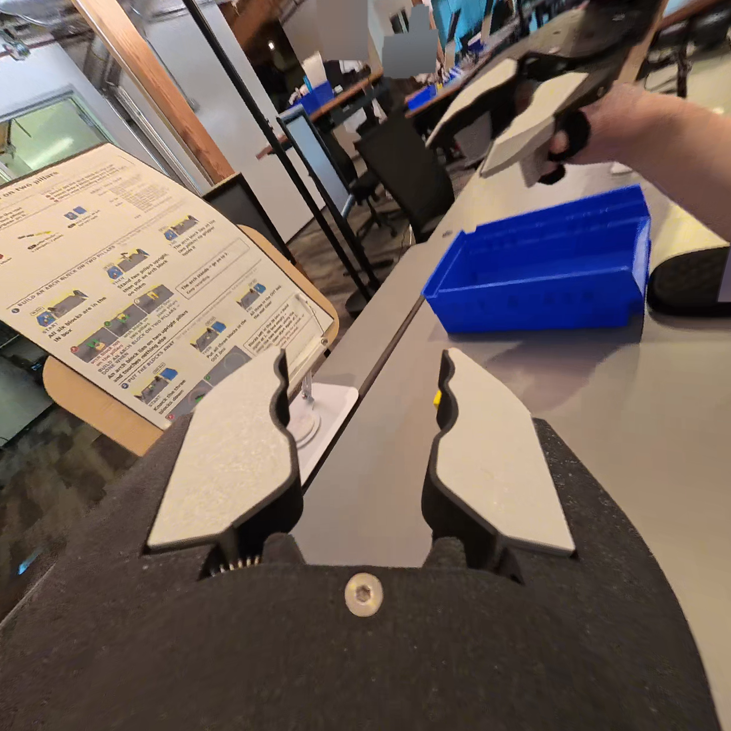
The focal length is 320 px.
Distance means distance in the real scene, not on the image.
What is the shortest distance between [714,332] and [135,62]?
3400mm

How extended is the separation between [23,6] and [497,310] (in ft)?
11.521

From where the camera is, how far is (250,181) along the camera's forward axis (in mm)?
4737

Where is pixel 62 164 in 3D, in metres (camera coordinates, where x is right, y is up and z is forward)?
(-0.418, 0.279, 0.452)

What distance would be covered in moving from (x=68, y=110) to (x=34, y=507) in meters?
3.689

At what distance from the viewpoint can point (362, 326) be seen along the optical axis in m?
0.778

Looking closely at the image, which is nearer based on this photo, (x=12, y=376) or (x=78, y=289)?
(x=78, y=289)

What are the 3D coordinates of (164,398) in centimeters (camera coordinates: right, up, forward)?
(-24.5, -3.9, 39.6)

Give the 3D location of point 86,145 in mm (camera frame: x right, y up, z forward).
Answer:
(-2735, 2168, 3205)

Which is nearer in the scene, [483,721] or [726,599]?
[483,721]

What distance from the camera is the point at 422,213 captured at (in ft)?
4.709

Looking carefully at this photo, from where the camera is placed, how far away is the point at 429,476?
0.074 metres

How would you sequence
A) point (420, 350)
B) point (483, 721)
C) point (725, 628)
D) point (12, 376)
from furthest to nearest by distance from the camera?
point (12, 376)
point (420, 350)
point (725, 628)
point (483, 721)

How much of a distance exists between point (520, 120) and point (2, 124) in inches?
179.49

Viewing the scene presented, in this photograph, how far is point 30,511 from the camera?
2934 mm

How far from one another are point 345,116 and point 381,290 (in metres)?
2.104

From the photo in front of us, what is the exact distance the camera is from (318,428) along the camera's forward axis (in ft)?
1.918

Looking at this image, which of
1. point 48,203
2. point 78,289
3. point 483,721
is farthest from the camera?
point 48,203

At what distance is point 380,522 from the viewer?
0.405 metres

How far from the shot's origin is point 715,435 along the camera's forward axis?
0.998ft

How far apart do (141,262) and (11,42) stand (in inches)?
160.62

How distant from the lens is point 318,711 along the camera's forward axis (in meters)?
0.039

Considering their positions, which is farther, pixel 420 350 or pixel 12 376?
pixel 12 376
